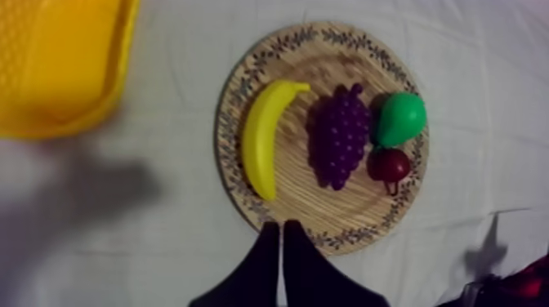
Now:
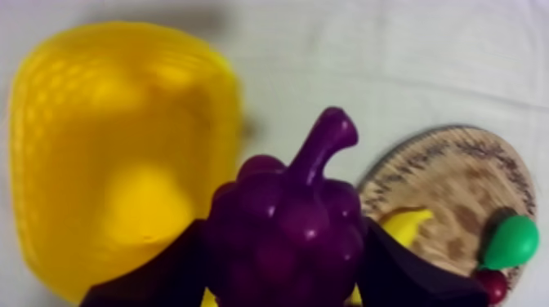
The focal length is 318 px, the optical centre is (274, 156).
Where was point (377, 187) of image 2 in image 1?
[255, 60]
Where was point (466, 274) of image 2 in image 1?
[364, 158]
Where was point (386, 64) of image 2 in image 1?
out of view
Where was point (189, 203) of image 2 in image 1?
[101, 80]
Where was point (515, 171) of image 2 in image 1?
[389, 60]
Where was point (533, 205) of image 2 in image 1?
[415, 93]
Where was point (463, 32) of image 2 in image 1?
out of view
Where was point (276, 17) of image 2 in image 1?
out of view
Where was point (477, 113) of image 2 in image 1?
[341, 15]
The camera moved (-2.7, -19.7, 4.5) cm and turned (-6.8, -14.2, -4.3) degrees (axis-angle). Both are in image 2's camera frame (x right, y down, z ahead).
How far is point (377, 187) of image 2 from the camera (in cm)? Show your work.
Same point in image 1: (255, 60)
Lens distortion: small
Without the rotation = (255, 60) rotated by (6.8, 14.2, 4.3) degrees = (345, 16)
Disparity in y = 16 − 187 = -171 px
Pixels from centre = 16 − 156 = -140 px
Depth = (focal length × move down − pixels from centre × move ahead) / disparity = (318 × (-19.7) − (-140) × 4.5) / (-171) = (-6264.6 − (-630)) / (-171) = -5634.6 / (-171) = 33.0 cm
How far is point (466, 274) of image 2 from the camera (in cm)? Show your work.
Same point in image 1: (364, 158)
Lens distortion: too large to triangulate
Estimated depth ≈ 35.3 cm
